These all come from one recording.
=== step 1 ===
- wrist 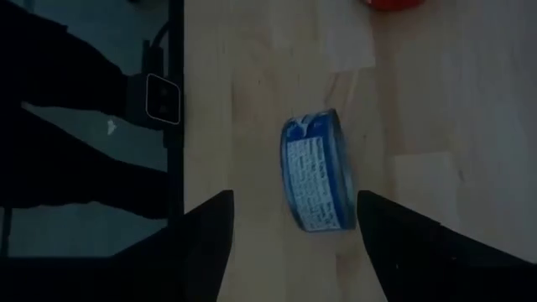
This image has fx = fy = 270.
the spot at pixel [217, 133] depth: 27.5 centimetres
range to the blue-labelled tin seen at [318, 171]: 14.3 centimetres
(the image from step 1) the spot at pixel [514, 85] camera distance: 19.8 centimetres
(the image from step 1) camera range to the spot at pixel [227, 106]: 27.5 centimetres
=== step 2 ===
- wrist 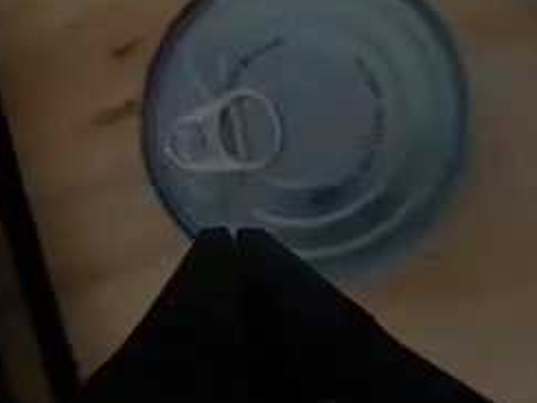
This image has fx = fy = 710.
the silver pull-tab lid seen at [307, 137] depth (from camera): 18.5 centimetres
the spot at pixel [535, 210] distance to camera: 20.1 centimetres
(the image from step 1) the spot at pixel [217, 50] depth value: 28.6 centimetres
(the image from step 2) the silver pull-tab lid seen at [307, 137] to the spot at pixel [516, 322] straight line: 7.6 centimetres
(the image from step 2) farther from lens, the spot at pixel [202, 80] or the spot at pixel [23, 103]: The spot at pixel [23, 103]
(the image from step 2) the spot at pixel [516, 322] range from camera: 20.4 centimetres
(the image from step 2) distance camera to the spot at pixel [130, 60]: 22.9 centimetres
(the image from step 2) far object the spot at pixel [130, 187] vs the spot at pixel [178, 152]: The spot at pixel [130, 187]
